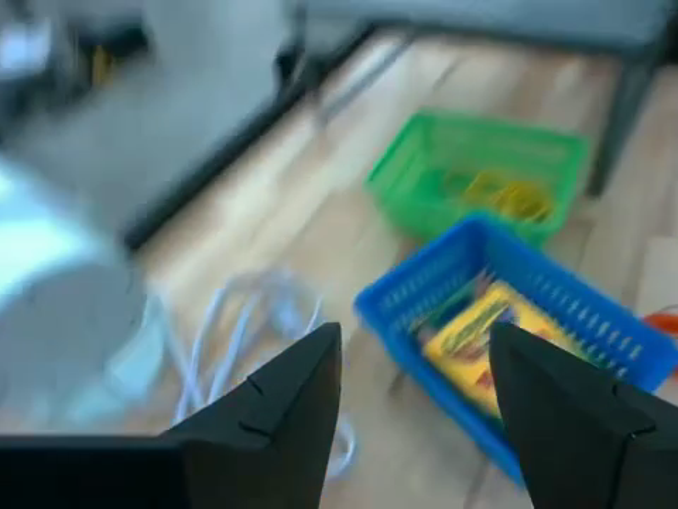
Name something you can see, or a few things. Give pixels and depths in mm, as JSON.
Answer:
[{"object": "green basket", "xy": [475, 173], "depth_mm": 414}, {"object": "blue basket", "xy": [578, 314], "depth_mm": 270}, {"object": "white cylinder", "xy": [6, 269], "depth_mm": 226}, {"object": "yellow crayon box", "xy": [475, 332], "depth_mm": 282}]

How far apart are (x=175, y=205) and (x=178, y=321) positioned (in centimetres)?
13.8

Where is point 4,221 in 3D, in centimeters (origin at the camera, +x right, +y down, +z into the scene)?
(-17.0, -1.7, 24.7)

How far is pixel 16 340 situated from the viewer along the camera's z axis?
229mm

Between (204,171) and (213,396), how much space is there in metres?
0.257

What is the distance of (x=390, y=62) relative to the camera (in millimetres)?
602

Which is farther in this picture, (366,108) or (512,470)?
(366,108)

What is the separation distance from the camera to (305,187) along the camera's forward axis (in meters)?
0.461

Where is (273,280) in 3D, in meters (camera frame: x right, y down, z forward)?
(-0.053, 0.022, 0.384)

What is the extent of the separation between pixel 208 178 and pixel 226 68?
231.9cm

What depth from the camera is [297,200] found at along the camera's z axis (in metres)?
0.450

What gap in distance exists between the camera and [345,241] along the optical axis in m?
0.402

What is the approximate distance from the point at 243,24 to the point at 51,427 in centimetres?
310.5

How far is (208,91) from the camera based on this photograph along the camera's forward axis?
2413 millimetres

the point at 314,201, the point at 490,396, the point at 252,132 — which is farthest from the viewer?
the point at 252,132

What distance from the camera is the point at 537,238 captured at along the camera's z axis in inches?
12.15

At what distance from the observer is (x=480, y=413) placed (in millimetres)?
255

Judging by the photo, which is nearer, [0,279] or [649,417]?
[649,417]
